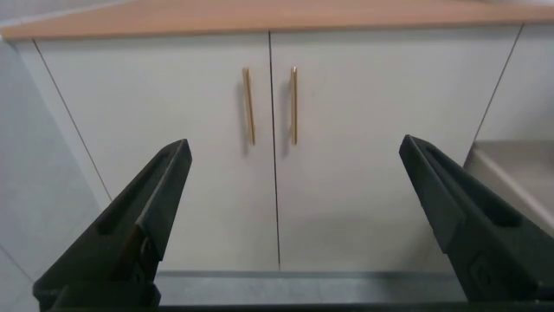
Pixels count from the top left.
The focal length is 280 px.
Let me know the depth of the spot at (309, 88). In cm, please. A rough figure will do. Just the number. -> 52
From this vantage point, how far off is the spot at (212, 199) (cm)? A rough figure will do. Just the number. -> 68
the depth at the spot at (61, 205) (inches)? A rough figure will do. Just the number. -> 23
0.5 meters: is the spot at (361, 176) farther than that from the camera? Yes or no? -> yes
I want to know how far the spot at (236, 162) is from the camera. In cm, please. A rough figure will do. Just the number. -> 62
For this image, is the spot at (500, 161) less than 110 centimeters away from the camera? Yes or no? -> yes
